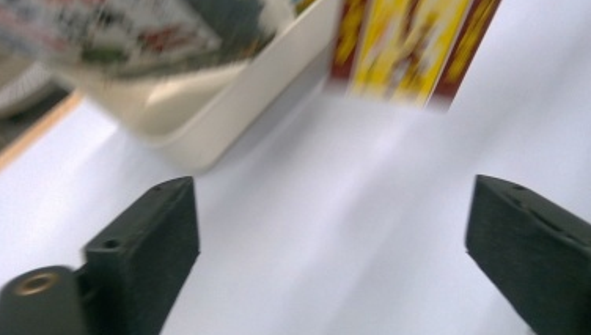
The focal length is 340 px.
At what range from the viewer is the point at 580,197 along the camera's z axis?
0.172 meters

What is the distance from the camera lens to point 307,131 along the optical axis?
248 millimetres

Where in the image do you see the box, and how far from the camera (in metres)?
(409,40), 0.152 metres

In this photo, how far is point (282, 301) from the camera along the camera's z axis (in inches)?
7.29

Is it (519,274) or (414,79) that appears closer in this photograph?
(519,274)

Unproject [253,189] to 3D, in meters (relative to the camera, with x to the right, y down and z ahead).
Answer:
(-0.028, 0.015, 0.232)

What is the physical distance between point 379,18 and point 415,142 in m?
0.093

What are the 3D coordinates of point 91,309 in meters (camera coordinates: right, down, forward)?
(-0.039, 0.027, 0.063)

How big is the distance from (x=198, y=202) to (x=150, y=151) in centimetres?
7.8

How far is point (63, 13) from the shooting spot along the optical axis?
0.165 m

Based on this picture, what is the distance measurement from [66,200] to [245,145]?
0.527ft

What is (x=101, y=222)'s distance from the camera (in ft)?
0.838

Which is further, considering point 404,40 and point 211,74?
point 211,74

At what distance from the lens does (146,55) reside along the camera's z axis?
0.691 ft

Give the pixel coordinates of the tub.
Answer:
[231, 114]

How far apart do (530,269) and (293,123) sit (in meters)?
0.196

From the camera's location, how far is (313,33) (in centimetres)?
26.1

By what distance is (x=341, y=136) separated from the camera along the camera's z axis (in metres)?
0.236

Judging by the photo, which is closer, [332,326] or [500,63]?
[332,326]
